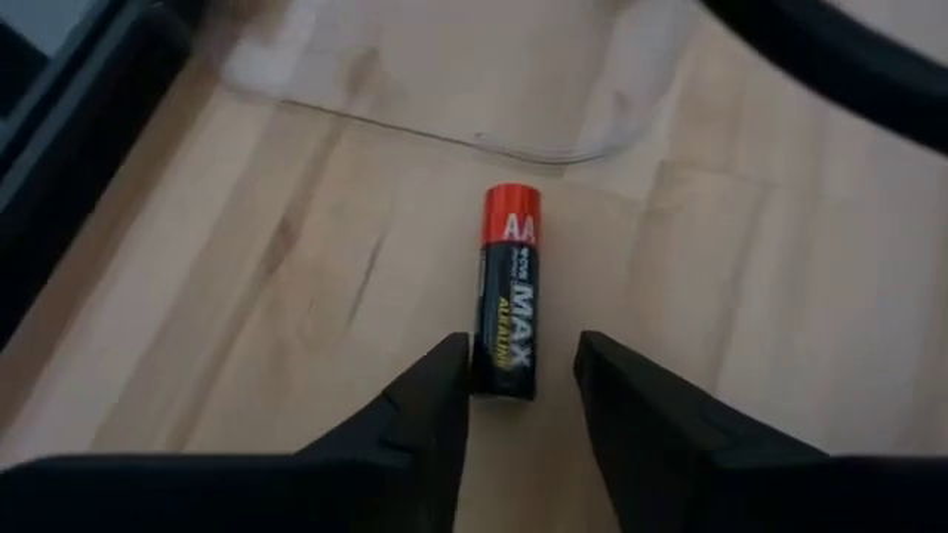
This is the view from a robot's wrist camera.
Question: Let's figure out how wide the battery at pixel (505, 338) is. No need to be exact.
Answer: 13 mm

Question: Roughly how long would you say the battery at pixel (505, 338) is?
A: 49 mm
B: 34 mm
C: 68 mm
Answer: A: 49 mm

